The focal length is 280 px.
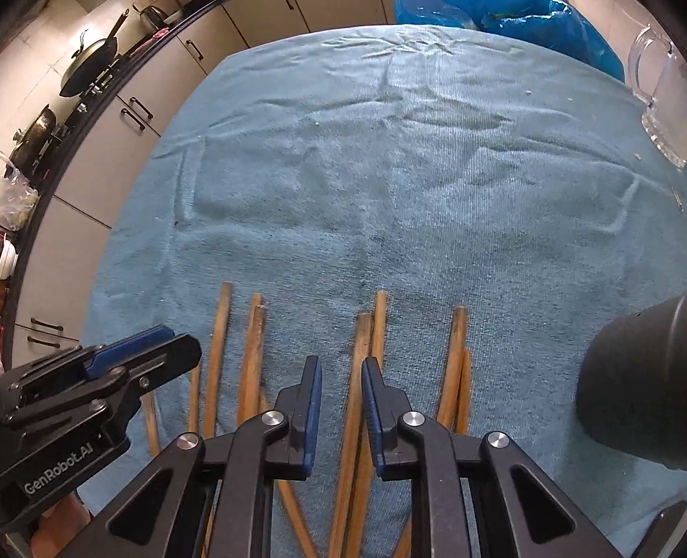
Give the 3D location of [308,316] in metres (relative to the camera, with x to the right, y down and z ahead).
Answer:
(-0.019, 0.021, 0.153)

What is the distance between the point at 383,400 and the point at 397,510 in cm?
8.4

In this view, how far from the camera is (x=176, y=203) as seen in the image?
0.710 ft

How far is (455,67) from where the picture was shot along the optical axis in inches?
7.60

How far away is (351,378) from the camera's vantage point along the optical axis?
13.6 cm

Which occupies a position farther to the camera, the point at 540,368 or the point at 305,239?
the point at 305,239

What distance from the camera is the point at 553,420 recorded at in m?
0.103

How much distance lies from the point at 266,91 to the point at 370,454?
12.95 inches

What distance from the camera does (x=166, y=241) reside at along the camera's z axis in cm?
20.4

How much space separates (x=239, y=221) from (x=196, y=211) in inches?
2.09

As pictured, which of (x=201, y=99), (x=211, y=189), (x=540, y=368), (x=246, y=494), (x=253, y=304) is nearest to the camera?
(x=246, y=494)

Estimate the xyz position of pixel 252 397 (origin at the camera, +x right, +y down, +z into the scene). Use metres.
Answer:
(-0.051, 0.066, 0.140)

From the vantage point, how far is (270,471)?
0.063 m

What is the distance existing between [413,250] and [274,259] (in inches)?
3.29

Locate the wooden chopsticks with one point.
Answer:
[360,387]

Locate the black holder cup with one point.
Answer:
[648, 378]

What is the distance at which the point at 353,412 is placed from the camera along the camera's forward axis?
0.128 m

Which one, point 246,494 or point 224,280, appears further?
point 224,280

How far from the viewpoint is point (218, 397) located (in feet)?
0.493
